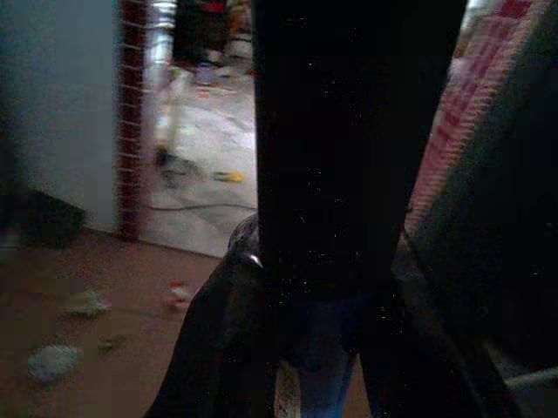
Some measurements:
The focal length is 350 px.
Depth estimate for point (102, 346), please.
85.4 cm
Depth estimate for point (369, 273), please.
6.4 cm
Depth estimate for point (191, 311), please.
6.3 cm
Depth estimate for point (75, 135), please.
96.3 cm
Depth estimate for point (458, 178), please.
102.7 cm
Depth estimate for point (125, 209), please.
108.6 cm
